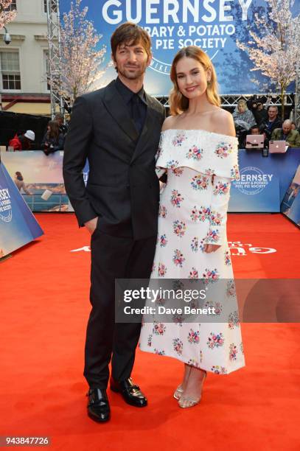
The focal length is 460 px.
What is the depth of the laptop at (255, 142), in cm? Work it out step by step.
Edges: (245, 141), (264, 141)
Real span: about 33.4 cm
Apparent span = 264 - 245 = 19 px
Distance = focal length * real span / apparent span = 460 * 33.4 / 19 = 808.6 cm
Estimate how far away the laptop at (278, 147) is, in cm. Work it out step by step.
Edges: (268, 147), (288, 147)
Real span: about 34.7 cm
Apparent span = 288 - 268 = 20 px
Distance = focal length * real span / apparent span = 460 * 34.7 / 20 = 798.1 cm
